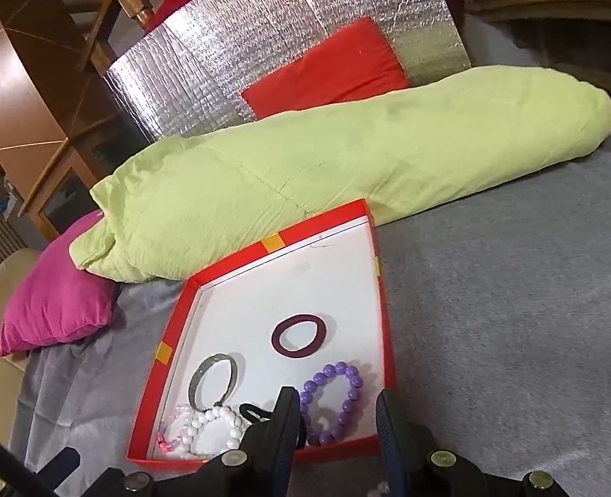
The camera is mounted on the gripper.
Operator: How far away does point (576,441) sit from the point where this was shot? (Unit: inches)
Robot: 4
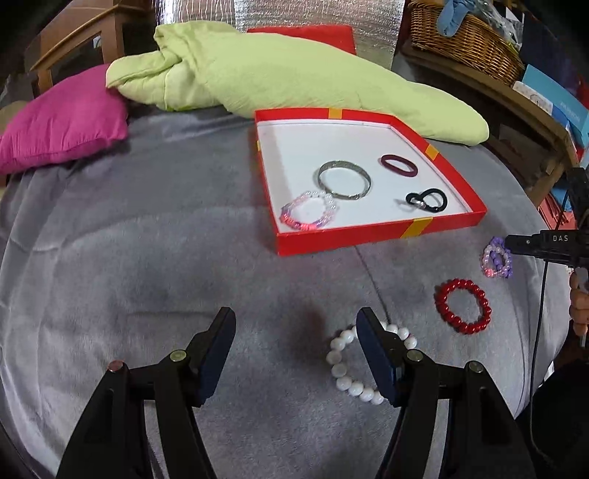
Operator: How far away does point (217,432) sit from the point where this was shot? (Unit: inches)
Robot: 4
